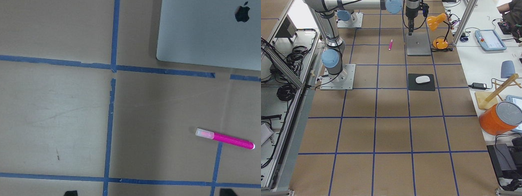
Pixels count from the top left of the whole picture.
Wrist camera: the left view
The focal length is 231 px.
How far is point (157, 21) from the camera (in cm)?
44.0
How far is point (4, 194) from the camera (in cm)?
49.5
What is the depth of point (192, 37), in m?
0.44
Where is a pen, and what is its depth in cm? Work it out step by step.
Pixel: (224, 138)
Endpoints: (195, 131), (254, 146)
Size in pixels = √((254 - 195)² + (146 - 131)²) = 61 px
Real size ≈ 13.6 cm
Distance from the camera = focal length × real size / size in pixels = 231 × 13.6 / 61 = 51.5 cm
